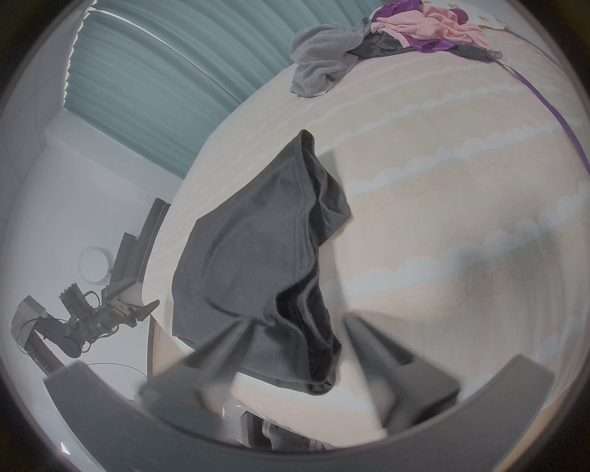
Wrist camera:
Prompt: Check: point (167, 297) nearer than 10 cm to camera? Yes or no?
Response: No

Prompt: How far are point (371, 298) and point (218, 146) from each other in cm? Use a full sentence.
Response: The segment joining point (371, 298) and point (218, 146) has a length of 75.9 cm.

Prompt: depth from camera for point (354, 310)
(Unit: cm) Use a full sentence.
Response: From the lens, point (354, 310) is about 9.4 cm away.

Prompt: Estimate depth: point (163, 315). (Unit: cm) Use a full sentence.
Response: The estimated depth of point (163, 315) from the camera is 31.3 cm.

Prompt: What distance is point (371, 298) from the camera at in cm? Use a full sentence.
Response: Point (371, 298) lies at roughly 9.1 cm from the camera.

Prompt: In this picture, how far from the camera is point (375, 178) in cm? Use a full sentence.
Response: Relative to the camera, point (375, 178) sits at a depth of 11.9 cm.

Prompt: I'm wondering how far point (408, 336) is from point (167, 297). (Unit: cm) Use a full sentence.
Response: The 3D distance between point (167, 297) and point (408, 336) comes to 47.6 cm.

